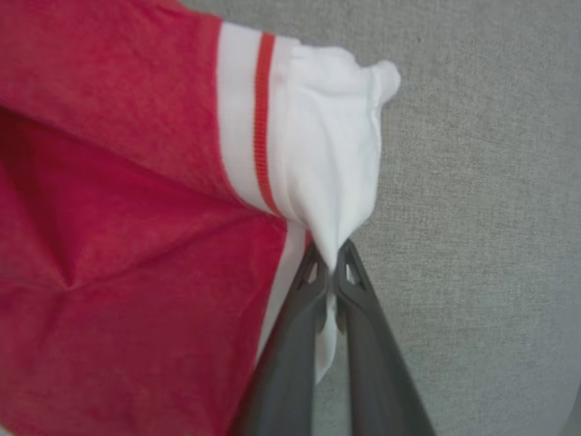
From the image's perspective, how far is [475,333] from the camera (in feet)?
0.462

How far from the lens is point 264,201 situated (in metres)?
0.105

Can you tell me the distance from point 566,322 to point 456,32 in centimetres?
17.9

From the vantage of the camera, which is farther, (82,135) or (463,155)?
(463,155)

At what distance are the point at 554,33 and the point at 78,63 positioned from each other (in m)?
0.238

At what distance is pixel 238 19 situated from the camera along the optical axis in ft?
0.356

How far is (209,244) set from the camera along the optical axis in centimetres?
11.1

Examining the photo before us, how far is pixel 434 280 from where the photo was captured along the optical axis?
0.437ft

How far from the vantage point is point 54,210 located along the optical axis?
0.326 feet

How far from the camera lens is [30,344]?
9.8cm

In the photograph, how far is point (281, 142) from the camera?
99mm

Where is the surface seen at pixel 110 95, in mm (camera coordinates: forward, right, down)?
(95, -55, -37)

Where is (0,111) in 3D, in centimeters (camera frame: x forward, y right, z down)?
(9.6, -9.1, -3.3)

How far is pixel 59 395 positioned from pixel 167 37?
122 mm

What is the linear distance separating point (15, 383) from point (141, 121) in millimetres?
92

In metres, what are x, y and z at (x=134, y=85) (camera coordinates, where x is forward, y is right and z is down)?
(0.096, -0.049, -0.041)

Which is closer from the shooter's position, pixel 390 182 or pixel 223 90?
pixel 223 90

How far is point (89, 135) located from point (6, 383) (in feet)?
0.270

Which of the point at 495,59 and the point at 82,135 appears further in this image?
the point at 495,59

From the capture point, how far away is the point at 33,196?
98 mm
